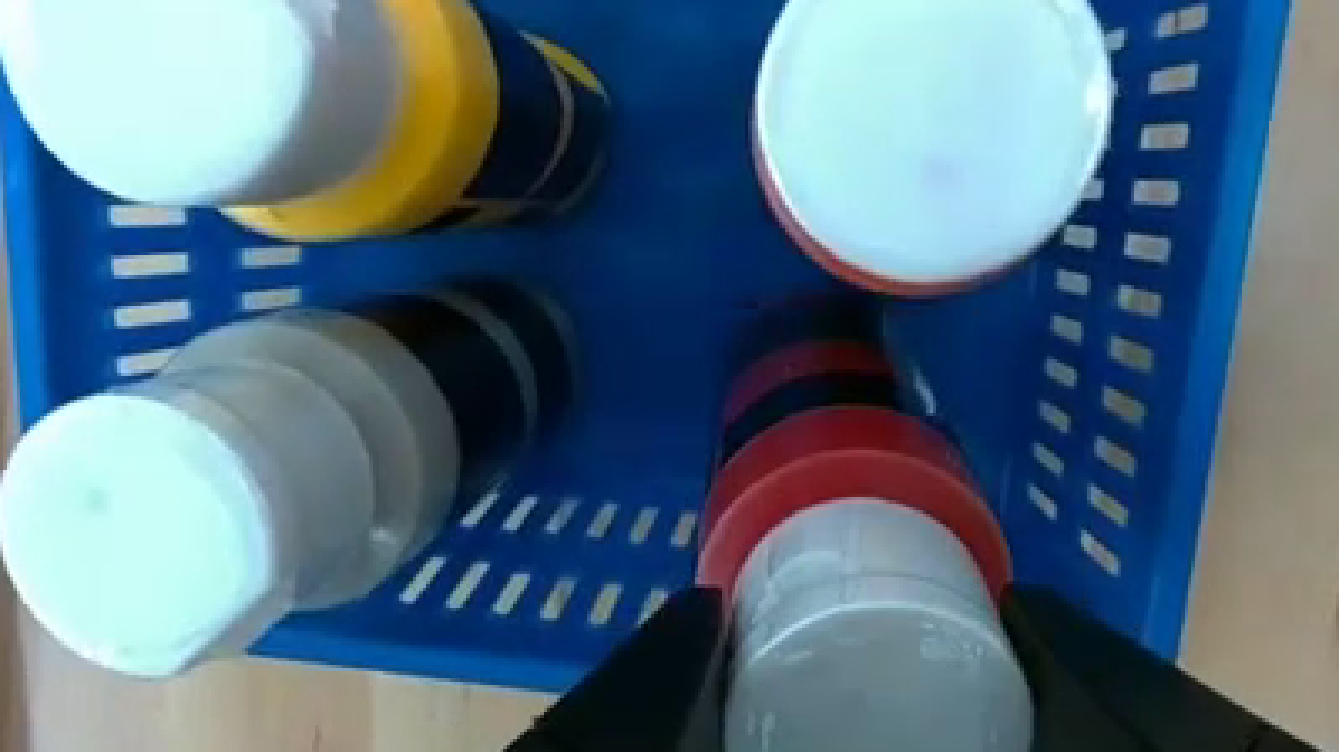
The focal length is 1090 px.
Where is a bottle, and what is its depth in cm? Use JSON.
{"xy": [233, 485], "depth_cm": 9.3}
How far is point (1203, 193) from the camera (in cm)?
12.5
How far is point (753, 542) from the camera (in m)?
0.11
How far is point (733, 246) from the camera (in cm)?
18.2
